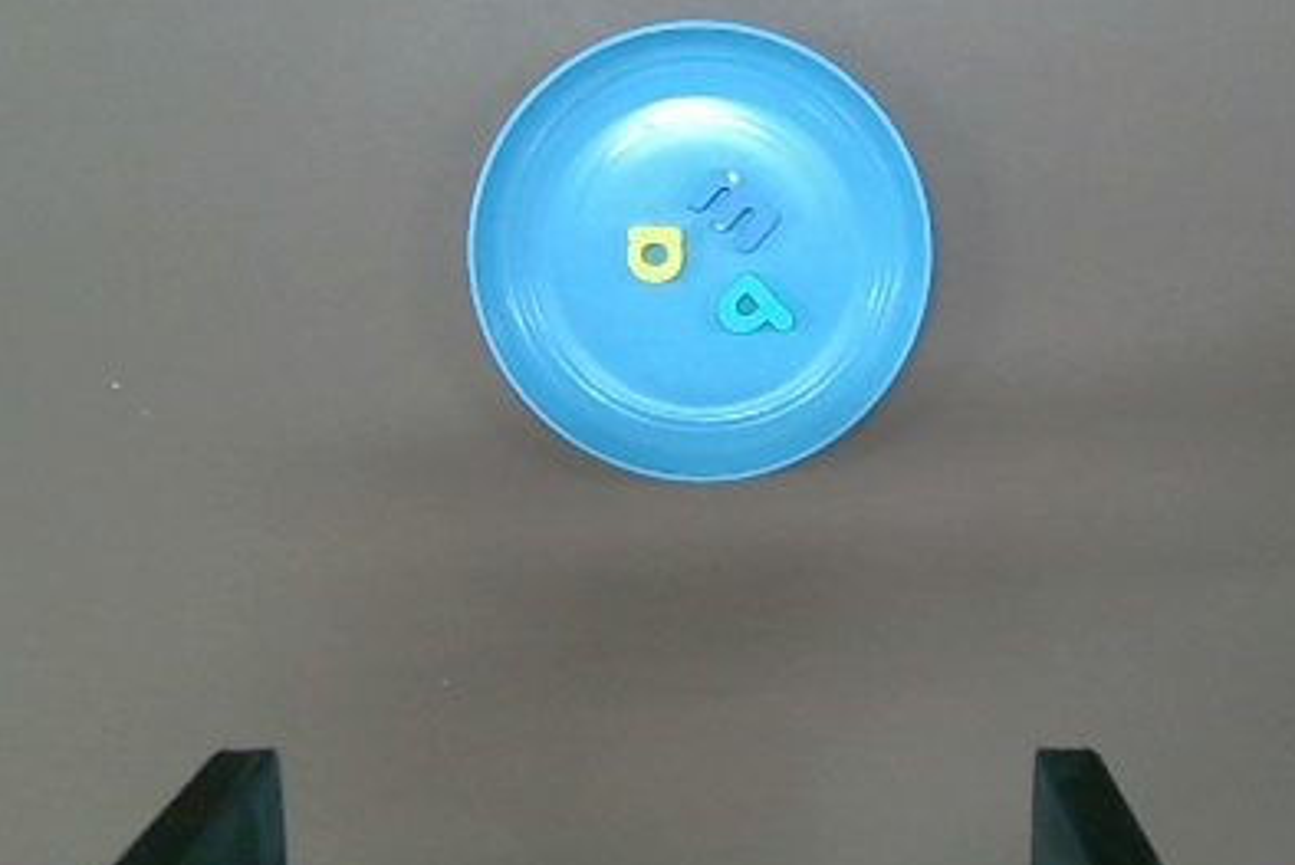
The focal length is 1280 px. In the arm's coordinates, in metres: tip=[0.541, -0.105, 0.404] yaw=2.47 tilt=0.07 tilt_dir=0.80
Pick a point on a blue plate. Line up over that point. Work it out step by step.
Blue plate: pixel (701, 215)
Where the gripper would land: (726, 295)
Gap right in the picture ≈ -0.010 m
Gap up in the picture ≈ 0.035 m
Picture right, in the arm's axes = (cos(yaw), sin(yaw)) = (cos(2.47), sin(2.47)) = (-0.783, 0.622)
Picture up, in the arm's axes = (-sin(yaw), cos(yaw)) = (-0.622, -0.783)
Move = gap right × picture right + gap up × picture up = -0.010 × (-0.783, 0.622) + 0.035 × (-0.622, -0.783) = (-0.014, -0.034) m
New position = tip + move = (0.541, -0.105) + (-0.014, -0.034) = (0.527, -0.139) m
Distance to move = √((-0.014)² + (-0.034)²) = 0.037 m
Lined up already (within 0.02 m)? 0.037 ≥ 0.02, so no
